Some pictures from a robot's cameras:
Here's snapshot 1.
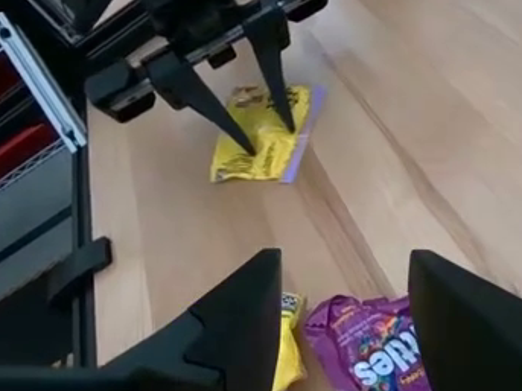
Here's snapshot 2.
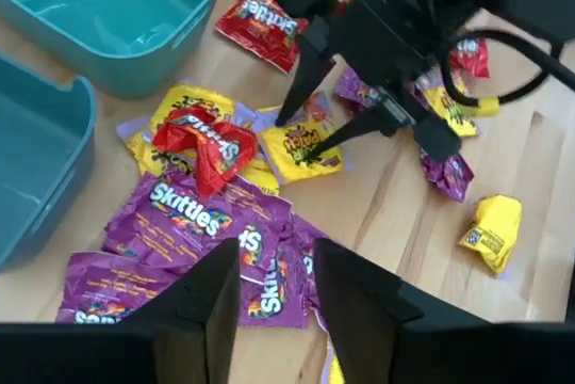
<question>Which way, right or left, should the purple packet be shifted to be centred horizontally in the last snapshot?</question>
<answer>Left</answer>
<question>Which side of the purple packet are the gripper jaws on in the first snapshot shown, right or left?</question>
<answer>Left</answer>
